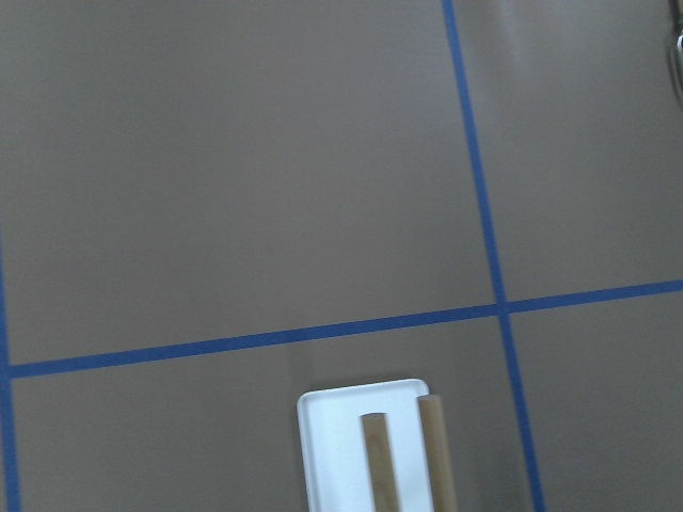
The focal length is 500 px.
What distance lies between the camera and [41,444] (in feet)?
1.212

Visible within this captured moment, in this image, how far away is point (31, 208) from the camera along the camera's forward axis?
0.391m

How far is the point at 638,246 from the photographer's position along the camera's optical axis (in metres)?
0.456

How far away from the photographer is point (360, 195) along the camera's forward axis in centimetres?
42.8

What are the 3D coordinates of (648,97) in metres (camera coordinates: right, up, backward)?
(0.297, 0.157, -0.480)

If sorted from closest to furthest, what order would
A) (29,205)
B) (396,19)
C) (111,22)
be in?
(29,205) < (111,22) < (396,19)

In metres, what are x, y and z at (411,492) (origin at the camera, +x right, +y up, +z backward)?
(0.056, -0.187, -0.397)

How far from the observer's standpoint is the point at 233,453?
0.386 m

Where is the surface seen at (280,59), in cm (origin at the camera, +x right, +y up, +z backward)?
(-5.4, 17.5, -43.6)

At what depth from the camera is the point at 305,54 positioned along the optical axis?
0.439m

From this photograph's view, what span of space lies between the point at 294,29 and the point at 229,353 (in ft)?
0.942

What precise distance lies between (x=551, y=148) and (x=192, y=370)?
370 mm

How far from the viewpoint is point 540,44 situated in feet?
1.549

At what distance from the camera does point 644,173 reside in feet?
1.535

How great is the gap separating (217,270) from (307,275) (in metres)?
0.074

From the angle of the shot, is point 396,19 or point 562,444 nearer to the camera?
point 562,444

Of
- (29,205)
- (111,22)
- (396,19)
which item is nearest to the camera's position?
(29,205)

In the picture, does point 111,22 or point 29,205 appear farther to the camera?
point 111,22

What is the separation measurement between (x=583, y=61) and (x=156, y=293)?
445mm

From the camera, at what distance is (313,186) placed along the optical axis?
42.4cm

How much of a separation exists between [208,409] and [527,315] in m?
0.279

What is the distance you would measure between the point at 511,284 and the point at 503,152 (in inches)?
4.75

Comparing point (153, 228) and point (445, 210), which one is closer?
point (153, 228)
